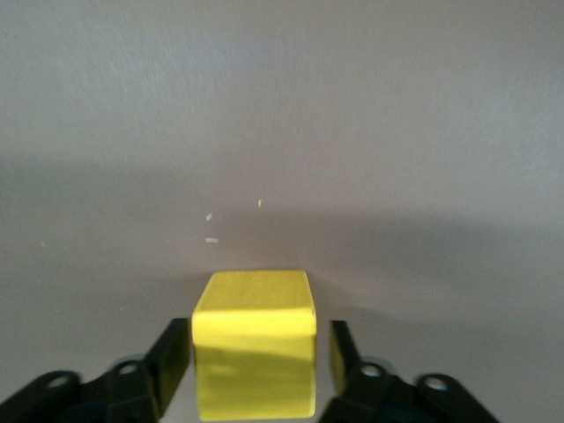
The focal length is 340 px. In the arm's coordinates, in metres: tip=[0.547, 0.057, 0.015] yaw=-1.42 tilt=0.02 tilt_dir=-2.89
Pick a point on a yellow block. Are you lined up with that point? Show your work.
Yellow block: pixel (253, 317)
Spot straight below the gripper: (261, 336)
Offset right in the picture: about -0.002 m
Offset up in the picture: about 0.022 m
Picture right, in the arm's axes = (cos(yaw), sin(yaw)) = (cos(-1.42), sin(-1.42)) = (0.150, -0.989)
Picture up, in the arm's axes = (-sin(yaw), cos(yaw)) = (0.989, 0.150)
Move = offset right * picture right + offset up * picture up = -0.002 * (0.150, -0.989) + 0.022 * (0.989, 0.150) = (0.021, 0.005) m
New position = tip + move = (0.547, 0.057) + (0.021, 0.005) = (0.568, 0.062) m
Distance to move = sqrt(0.021^2 + 0.005^2) = 0.022 m
Lined up (within 0.02 m)? 0.022 >= 0.02, so no
